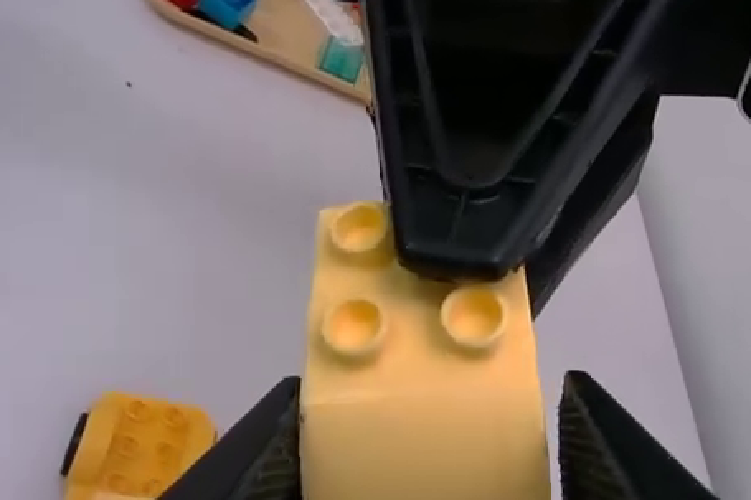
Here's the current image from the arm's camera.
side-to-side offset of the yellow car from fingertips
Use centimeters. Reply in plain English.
For the yellow car: 13.6 cm to the left.

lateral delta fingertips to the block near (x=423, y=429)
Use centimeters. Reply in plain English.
0.2 cm to the left to line up with the block near (x=423, y=429).

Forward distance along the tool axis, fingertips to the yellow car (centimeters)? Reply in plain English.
13.5 cm ahead.

